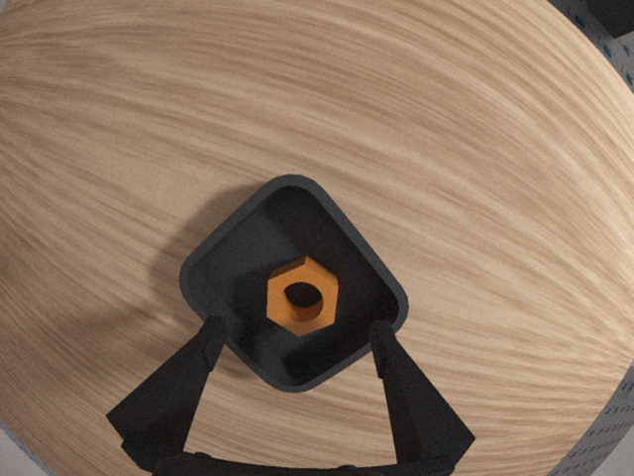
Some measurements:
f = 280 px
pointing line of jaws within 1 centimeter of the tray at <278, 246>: No
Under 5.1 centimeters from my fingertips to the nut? Yes
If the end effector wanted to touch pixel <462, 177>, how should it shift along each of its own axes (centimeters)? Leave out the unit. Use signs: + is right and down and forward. 10.3, -7.0, 5.8
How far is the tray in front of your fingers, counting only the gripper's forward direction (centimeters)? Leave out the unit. 4.9
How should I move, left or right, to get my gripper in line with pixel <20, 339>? left
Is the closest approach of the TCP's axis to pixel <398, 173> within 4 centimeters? No
